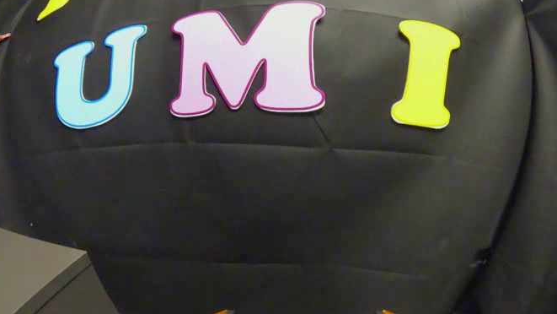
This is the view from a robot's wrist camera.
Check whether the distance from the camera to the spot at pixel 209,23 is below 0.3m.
Nope.
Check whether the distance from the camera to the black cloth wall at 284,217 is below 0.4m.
Nope.
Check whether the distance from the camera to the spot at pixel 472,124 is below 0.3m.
Nope.
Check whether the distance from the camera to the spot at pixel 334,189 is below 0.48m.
Nope.
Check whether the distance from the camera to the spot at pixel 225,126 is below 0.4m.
Nope.
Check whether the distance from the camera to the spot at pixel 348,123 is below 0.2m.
Nope.
